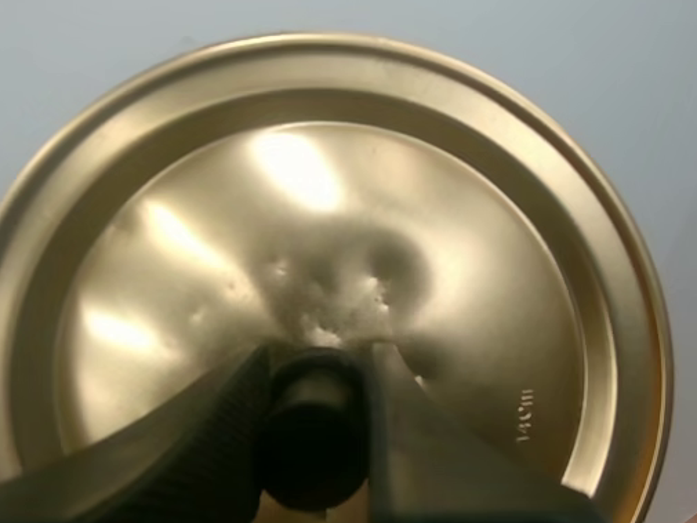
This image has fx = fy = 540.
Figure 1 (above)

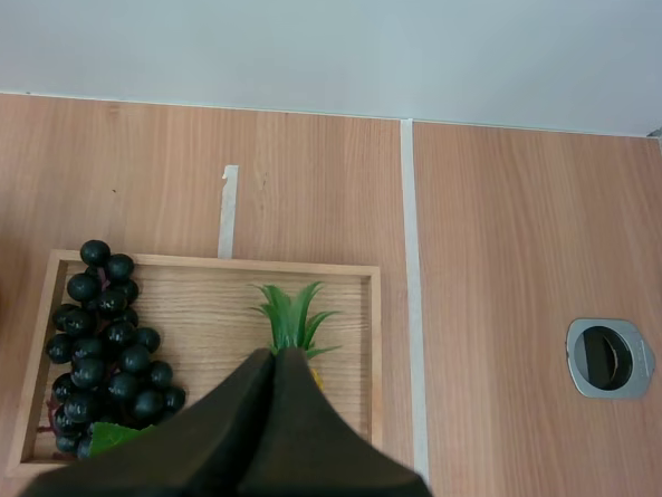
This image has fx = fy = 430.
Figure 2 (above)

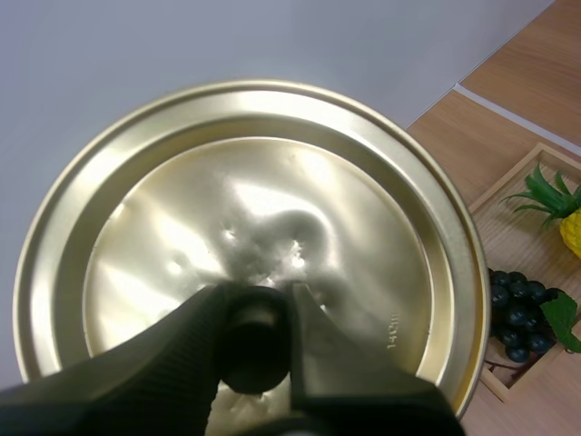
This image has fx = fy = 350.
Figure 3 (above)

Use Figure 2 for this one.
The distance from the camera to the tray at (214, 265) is 0.34 m.
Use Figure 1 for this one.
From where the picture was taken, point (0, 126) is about 0.33 m away.
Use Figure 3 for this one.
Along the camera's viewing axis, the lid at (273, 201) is 0.16 m out.
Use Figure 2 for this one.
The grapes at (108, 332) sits 0.30 m from the camera.
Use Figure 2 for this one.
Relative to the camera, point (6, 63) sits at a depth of 0.35 m.
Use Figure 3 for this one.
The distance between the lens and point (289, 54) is 0.30 m.
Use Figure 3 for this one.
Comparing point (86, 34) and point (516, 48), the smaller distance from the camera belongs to point (86, 34).
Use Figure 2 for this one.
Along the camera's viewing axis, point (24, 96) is 0.39 m out.
